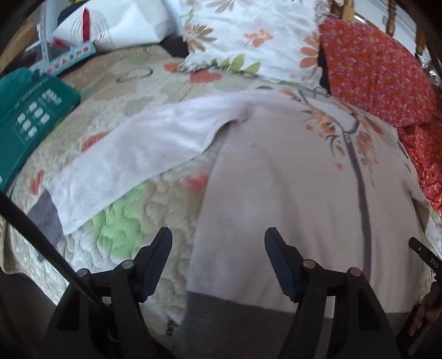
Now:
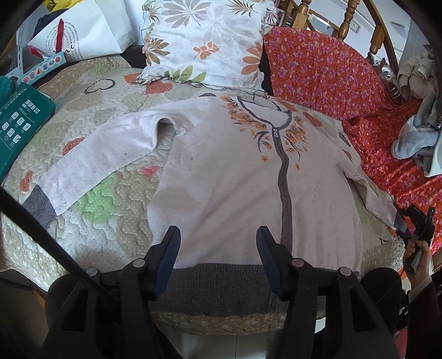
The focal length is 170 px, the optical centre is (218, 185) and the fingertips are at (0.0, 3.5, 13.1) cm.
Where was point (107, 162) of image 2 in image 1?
[136, 166]
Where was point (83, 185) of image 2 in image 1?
[99, 198]
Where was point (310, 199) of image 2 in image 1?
[385, 228]
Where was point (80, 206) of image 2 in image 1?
[94, 227]
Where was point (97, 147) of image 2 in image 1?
[125, 144]
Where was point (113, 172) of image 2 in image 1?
[144, 181]
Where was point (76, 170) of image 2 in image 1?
[92, 174]
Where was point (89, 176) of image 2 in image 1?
[110, 185]
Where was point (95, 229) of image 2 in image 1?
[113, 263]
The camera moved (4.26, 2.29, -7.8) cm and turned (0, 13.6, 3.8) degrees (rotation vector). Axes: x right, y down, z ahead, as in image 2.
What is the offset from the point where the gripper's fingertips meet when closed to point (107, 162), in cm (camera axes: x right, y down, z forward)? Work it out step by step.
In image 1: (136, 166)
Lens distortion: too large to triangulate
Depth ≈ 23.6 cm
Right of the camera ≈ -18.3 cm
Down from the camera ≈ -3.7 cm
From the fingertips = (right, down, depth) − fingertips = (-18.3, -3.7, 23.6) − (0.0, 3.5, 13.1) = (-18.3, -7.2, 10.5) cm
Between the fingers? no
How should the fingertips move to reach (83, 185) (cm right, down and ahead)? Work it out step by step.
In image 1: (99, 198)
Lens distortion: too large to triangulate
Depth ≈ 19.8 cm
Right of the camera ≈ -20.5 cm
Down from the camera ≈ 0.1 cm
From the fingertips = (right, down, depth) − fingertips = (-20.5, 0.1, 19.8) − (0.0, 3.5, 13.1) = (-20.5, -3.4, 6.7) cm
Between the fingers? no
